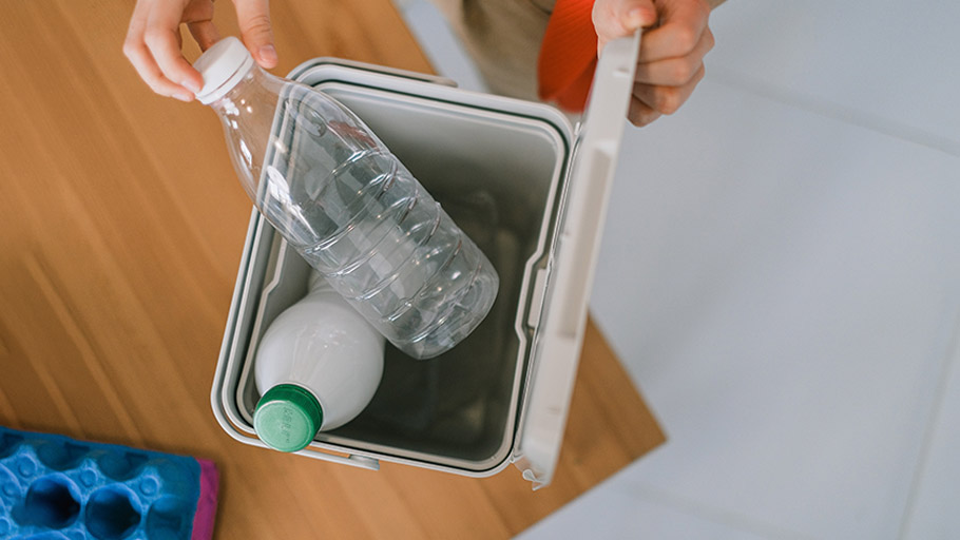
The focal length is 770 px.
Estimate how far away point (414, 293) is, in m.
0.638
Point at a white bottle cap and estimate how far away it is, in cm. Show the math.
Location: (222, 69)
Edges: (199, 101), (240, 40)
Apparent span = √((240 − 199)² + (101 − 40)²) = 73 px
Actual span ≈ 4.0 cm
Depth = focal length × actual span ÷ apparent span = 770 × 4.0 ÷ 73 = 42.2 cm
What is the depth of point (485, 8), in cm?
63.9
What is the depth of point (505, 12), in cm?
64.2
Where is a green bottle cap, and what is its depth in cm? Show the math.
Location: (287, 418)
Edges: (258, 436), (315, 399)
Apparent span = √((315 − 258)² + (436 − 399)²) = 68 px
Actual span ≈ 3.9 cm
Depth = focal length × actual span ÷ apparent span = 770 × 3.9 ÷ 68 = 44.2 cm
